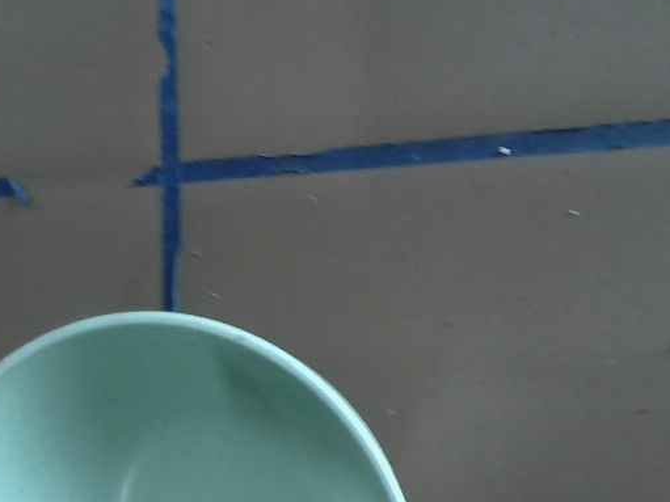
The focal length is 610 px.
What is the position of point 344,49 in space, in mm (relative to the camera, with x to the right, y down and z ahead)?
(4, -86, 259)

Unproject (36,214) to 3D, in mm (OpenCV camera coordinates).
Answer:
(-146, -18, 303)

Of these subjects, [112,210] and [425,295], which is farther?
[112,210]

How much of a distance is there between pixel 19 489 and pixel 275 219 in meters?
0.136

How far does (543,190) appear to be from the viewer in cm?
23.2

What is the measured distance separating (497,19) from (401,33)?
0.128 feet

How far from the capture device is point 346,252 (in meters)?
0.255

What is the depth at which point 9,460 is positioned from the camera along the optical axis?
0.178m

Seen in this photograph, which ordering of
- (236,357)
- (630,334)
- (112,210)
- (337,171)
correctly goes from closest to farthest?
1. (236,357)
2. (630,334)
3. (337,171)
4. (112,210)

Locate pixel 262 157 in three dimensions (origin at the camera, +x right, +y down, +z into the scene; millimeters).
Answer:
(-32, -41, 268)

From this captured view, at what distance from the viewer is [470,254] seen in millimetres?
239

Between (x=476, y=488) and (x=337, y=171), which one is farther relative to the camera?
(x=337, y=171)

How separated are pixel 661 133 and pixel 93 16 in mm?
260

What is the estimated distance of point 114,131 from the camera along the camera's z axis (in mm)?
291

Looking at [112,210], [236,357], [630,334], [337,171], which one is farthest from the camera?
[112,210]

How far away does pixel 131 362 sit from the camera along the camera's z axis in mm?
179

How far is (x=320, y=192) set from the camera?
25.9cm

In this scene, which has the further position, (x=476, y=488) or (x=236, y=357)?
(x=476, y=488)

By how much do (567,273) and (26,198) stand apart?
0.254 metres

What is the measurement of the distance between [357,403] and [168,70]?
173 millimetres

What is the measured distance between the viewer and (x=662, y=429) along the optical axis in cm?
21.6

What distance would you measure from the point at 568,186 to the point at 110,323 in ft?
0.554

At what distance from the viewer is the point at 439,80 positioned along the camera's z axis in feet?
0.807
